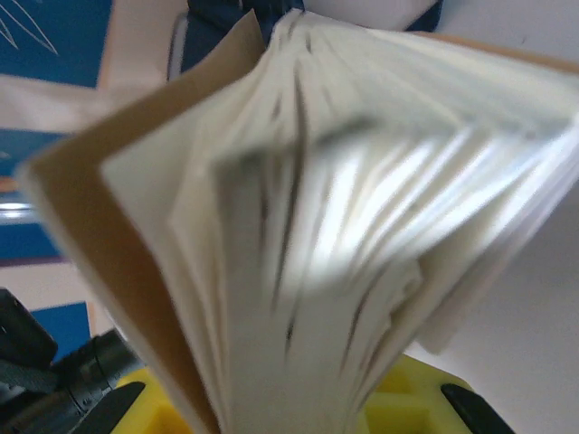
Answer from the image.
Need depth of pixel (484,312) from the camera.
Somewhere near 23.5 centimetres.
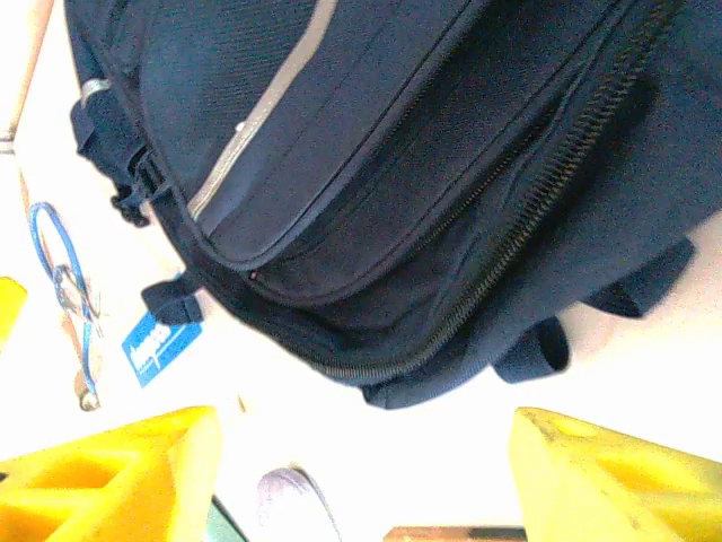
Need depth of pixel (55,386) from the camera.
Somewhere near 65.6 centimetres.
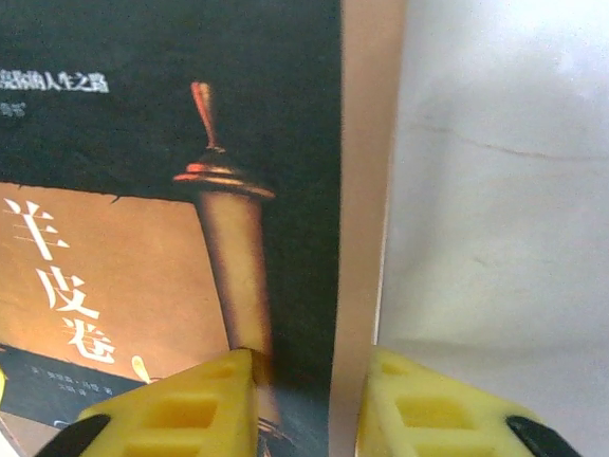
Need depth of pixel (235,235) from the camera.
Somewhere near 7.0 centimetres.
